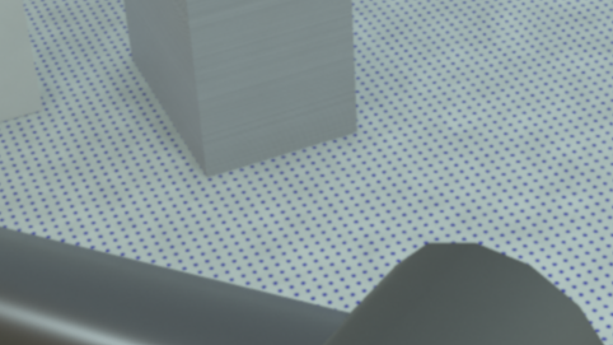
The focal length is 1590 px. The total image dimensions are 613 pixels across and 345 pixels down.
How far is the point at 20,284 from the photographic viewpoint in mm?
360

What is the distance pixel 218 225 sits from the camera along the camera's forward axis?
214.1cm

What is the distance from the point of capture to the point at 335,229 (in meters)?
2.122

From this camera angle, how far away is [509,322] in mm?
293

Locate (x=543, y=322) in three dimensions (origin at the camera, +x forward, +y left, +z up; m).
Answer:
(0.295, -0.044, -0.028)

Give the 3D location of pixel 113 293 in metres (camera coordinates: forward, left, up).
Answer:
(0.343, 0.042, -0.026)

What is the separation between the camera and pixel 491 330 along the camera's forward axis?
29.1cm

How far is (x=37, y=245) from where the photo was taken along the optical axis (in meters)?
0.375

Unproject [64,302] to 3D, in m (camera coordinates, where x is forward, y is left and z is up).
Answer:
(0.349, 0.053, -0.029)

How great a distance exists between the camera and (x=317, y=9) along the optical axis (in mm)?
2133

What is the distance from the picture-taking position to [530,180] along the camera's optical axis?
218.3cm

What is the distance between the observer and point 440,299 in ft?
0.971
